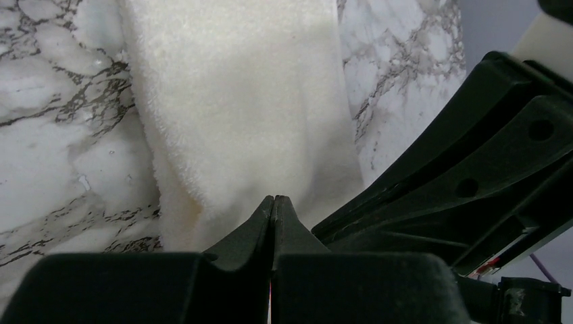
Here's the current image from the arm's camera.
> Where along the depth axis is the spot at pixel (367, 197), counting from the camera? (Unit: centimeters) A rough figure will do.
Maybe 15 centimeters.
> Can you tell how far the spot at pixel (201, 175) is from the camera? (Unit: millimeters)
That's 146 millimeters.
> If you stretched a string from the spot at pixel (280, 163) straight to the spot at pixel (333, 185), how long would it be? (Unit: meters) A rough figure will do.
roughly 0.05 meters
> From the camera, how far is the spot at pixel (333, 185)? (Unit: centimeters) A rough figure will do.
22 centimeters, roughly.
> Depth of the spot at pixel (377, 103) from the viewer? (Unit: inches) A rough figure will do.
Depth: 12 inches.
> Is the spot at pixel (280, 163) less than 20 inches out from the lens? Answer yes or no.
yes
